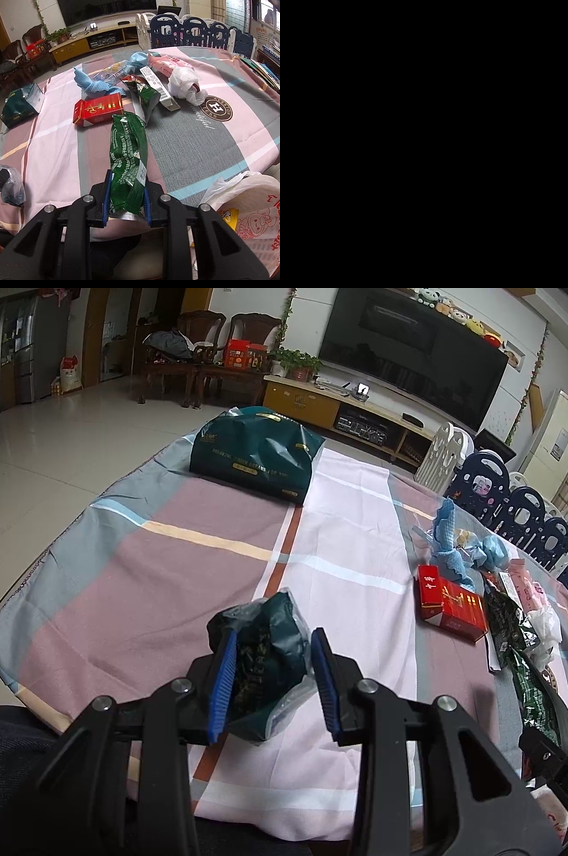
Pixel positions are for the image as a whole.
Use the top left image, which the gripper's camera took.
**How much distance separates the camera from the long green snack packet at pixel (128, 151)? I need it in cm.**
12.5 centimetres

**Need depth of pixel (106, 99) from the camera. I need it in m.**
0.255 metres

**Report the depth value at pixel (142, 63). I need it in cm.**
31.8 centimetres

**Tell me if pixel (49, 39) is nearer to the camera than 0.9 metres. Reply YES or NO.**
NO

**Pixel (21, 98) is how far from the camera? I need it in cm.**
24.9 centimetres

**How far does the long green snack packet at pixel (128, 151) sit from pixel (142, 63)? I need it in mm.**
292 millimetres

